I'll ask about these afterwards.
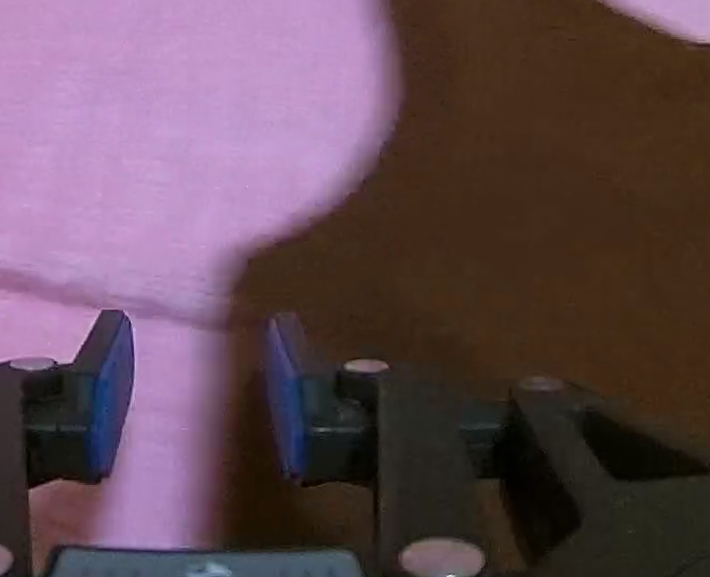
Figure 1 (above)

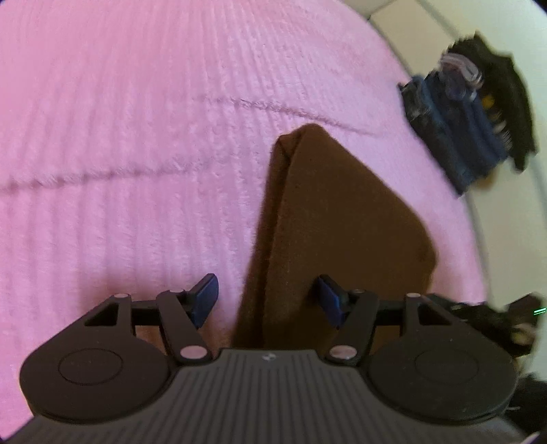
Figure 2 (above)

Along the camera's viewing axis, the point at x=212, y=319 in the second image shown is 0.141 m out.
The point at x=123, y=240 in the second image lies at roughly 0.127 m from the camera.
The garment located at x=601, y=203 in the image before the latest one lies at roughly 0.276 m from the camera.
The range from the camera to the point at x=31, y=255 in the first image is 0.192 m.
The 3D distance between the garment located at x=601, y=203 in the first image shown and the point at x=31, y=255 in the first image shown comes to 0.191 m.
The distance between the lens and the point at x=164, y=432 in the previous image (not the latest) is 0.183 m.
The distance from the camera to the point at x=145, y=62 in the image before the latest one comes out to 0.240 m.
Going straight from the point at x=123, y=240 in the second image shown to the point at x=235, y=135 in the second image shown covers 0.120 m.
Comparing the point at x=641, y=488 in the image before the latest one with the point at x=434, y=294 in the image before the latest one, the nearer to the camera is the point at x=641, y=488 in the image before the latest one.
